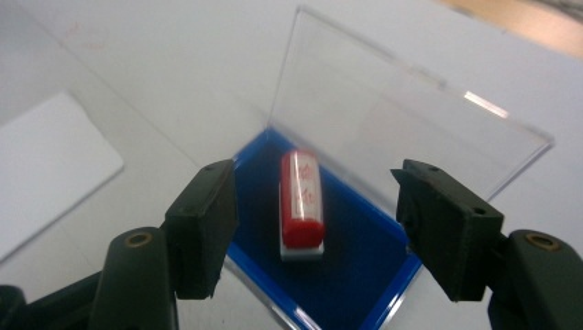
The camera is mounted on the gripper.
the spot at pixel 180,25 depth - 301 mm.
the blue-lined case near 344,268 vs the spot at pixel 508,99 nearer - The blue-lined case near 344,268.
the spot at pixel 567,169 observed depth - 217 mm.
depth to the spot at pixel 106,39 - 292 mm.
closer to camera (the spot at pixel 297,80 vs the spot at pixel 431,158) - The spot at pixel 431,158.
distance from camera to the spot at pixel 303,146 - 227 mm.
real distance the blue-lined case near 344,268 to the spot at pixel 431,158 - 109 mm.
